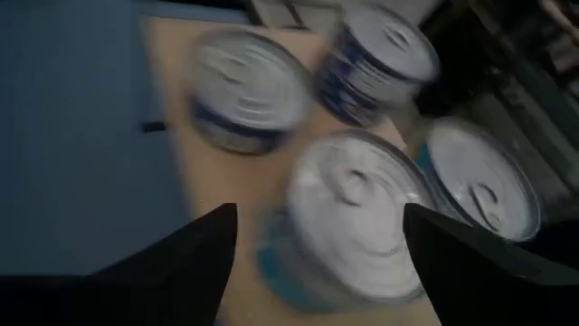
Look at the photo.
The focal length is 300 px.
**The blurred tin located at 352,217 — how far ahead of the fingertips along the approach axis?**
15 millimeters

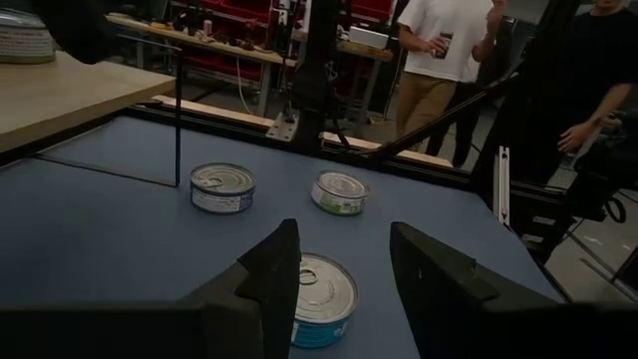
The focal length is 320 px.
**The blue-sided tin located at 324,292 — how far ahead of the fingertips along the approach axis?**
138 millimeters

